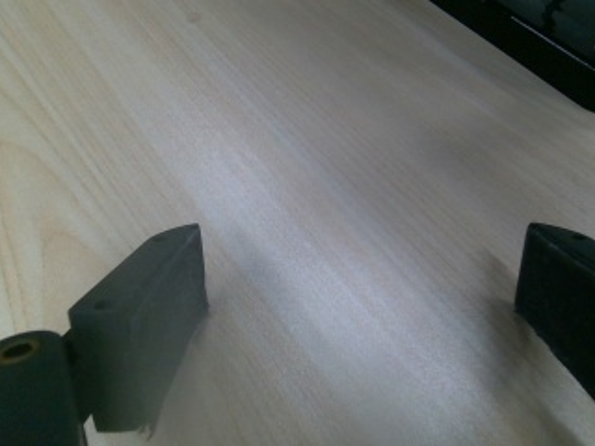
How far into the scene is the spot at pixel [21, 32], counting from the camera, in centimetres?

Around 16.6 cm

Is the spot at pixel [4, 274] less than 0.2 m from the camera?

Yes

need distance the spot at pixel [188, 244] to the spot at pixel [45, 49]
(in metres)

Around 0.128 m

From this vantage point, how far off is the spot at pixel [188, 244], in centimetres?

Around 8.2 cm

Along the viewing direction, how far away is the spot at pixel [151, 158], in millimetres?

Around 130 mm

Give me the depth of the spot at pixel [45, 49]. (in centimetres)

Around 16.0 cm

